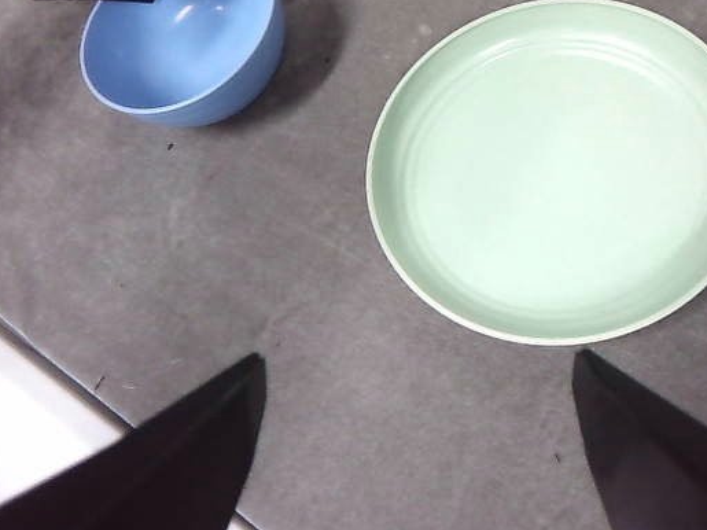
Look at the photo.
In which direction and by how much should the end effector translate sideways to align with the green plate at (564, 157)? Right: 8.2 centimetres.
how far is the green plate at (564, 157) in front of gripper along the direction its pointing 23.6 centimetres.
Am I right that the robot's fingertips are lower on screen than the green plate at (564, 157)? Yes.
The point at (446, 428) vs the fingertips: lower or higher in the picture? Lower.
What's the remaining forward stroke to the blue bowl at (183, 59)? 35.7 centimetres.
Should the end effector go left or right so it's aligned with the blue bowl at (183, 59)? Left.
